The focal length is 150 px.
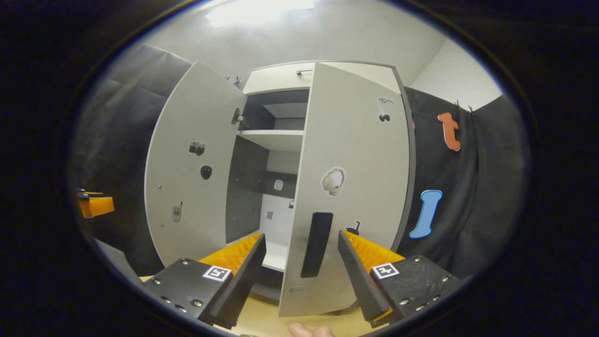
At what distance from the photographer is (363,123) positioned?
24.2 centimetres

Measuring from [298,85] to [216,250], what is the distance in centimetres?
63.4

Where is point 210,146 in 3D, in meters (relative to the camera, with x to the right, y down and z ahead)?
(-0.232, -0.076, 0.336)

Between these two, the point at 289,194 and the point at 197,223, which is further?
the point at 289,194

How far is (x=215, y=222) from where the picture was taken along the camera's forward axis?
36.7 centimetres

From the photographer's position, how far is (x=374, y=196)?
0.811 ft

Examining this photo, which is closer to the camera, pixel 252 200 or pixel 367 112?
pixel 367 112

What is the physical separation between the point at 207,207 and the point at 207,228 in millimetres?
69

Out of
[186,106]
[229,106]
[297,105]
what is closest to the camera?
[186,106]

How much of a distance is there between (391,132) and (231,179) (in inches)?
18.35

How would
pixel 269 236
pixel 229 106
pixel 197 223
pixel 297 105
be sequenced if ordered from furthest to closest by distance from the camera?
1. pixel 269 236
2. pixel 297 105
3. pixel 229 106
4. pixel 197 223

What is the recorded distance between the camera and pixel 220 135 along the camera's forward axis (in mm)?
365

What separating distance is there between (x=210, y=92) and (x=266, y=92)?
0.638 feet

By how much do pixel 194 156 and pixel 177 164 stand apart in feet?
0.180

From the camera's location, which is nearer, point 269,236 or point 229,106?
point 229,106

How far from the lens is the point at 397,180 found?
0.265m

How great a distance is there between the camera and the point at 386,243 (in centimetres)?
26.2

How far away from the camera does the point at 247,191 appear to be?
556 millimetres

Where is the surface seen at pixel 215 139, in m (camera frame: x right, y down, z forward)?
(-0.227, -0.099, 0.351)

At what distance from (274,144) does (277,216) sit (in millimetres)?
376

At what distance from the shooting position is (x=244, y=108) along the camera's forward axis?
0.447 meters

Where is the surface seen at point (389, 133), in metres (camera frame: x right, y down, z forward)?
(0.185, -0.091, 0.262)

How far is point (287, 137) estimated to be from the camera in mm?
439
